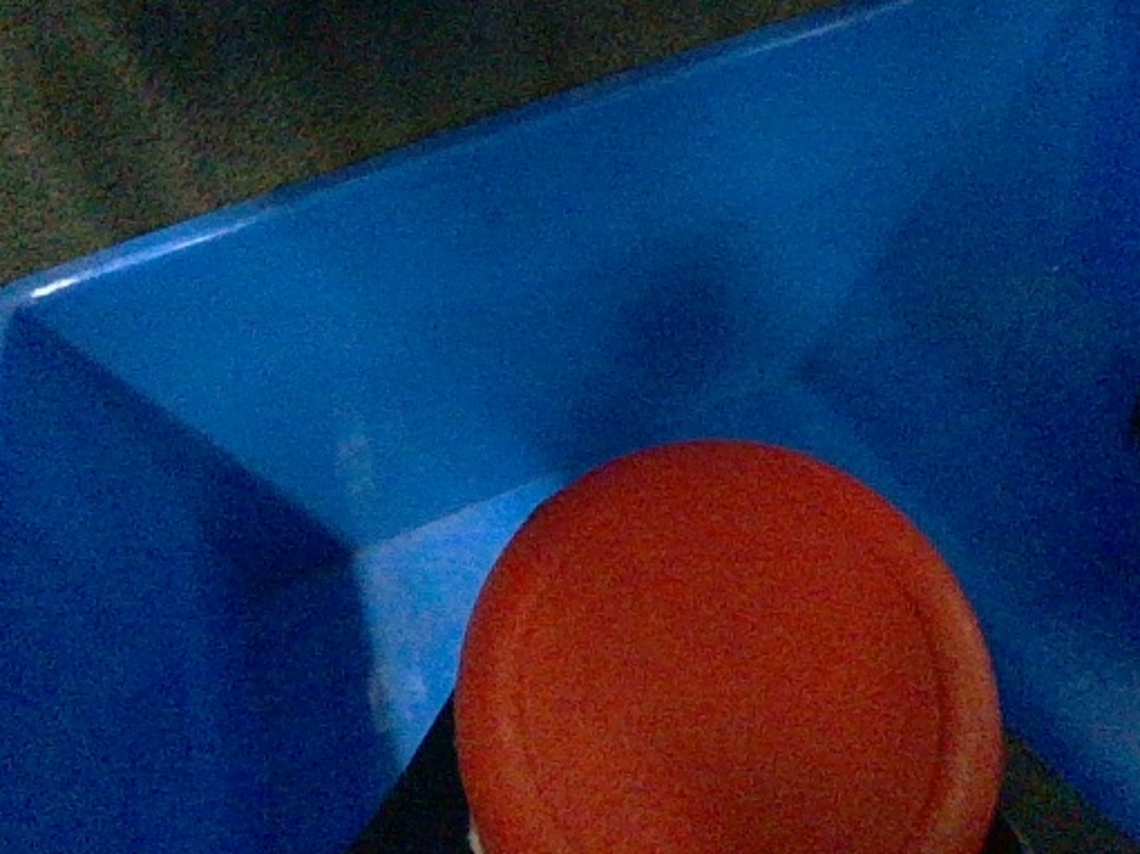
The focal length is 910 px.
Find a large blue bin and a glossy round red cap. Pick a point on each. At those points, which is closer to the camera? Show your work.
Large blue bin: pixel (901, 235), depth ≈ 39.7 cm
Glossy round red cap: pixel (727, 698), depth ≈ 6.4 cm
Comparison: 6.4 < 39.7
Closer to the camera: glossy round red cap
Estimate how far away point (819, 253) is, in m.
0.386
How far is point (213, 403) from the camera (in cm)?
31.6
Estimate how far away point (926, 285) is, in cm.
42.0
